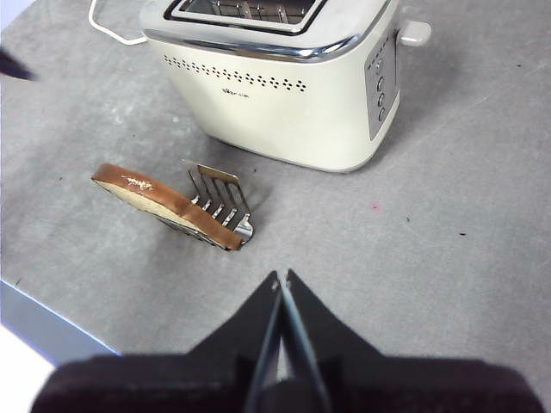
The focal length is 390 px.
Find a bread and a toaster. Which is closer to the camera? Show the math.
Bread: at (156, 200), depth ≈ 33.1 cm
Toaster: at (284, 95), depth ≈ 36.5 cm
Depths: 33.1 < 36.5
Closer to the camera: bread
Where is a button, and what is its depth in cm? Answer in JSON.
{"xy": [380, 83], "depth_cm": 37.8}
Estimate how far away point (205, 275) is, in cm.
44.3
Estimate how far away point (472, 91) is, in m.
0.481
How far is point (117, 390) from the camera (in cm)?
5.3
